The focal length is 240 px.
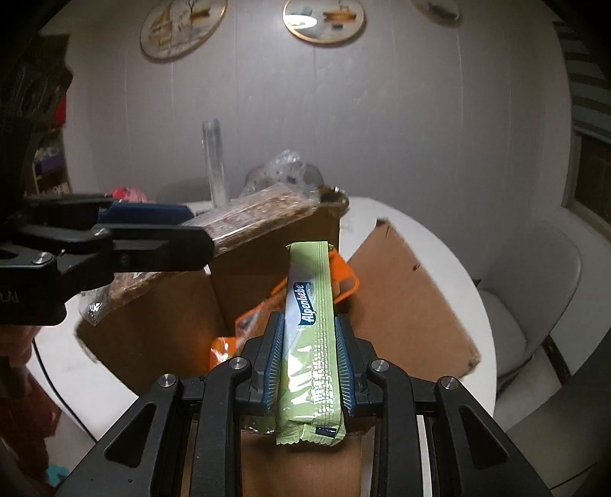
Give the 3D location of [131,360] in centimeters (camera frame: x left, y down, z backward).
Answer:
(11.6, 6.7, -11.6)

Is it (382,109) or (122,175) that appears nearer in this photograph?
(382,109)

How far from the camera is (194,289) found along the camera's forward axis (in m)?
0.209

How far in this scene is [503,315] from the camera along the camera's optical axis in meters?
0.677

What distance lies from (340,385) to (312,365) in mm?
15

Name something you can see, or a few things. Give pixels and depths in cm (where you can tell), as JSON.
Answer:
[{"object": "green candy pack", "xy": [309, 332], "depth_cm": 10.8}, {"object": "open cardboard box", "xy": [401, 298], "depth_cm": 13.8}, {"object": "orange wrapper", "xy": [244, 325]}]

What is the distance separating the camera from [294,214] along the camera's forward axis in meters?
0.116

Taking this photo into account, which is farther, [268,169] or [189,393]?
[268,169]

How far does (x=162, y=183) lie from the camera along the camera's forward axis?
47.98 inches

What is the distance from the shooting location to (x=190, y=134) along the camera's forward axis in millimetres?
1070

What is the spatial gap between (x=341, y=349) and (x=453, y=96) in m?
1.431

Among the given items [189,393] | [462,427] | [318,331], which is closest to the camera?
[462,427]

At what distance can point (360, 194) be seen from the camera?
1221 mm

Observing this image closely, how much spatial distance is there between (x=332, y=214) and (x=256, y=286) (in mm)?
110

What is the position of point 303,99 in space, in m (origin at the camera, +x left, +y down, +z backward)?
(0.005, -0.800, -0.971)

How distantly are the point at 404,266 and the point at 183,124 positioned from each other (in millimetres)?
1395

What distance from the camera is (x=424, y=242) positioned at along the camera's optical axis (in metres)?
0.516

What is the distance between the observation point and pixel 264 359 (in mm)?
82
